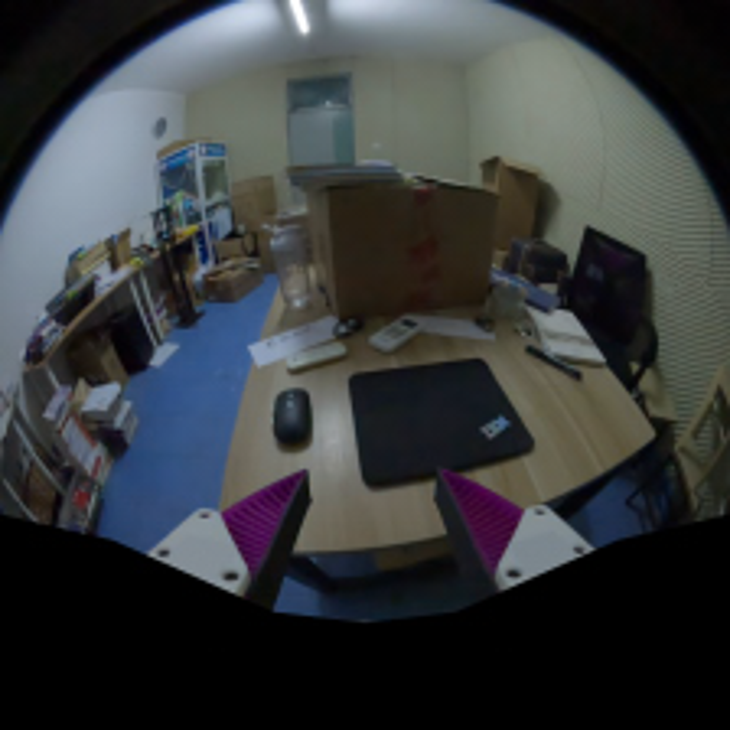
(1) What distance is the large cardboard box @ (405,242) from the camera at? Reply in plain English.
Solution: It's 567 millimetres away.
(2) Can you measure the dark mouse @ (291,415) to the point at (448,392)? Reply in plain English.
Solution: Approximately 249 millimetres.
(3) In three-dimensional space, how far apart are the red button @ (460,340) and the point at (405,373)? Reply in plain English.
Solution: I can't answer that: there isn't a red button in the photo.
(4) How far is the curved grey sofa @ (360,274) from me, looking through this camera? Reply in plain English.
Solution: I don't see the curved grey sofa anywhere in the frame.
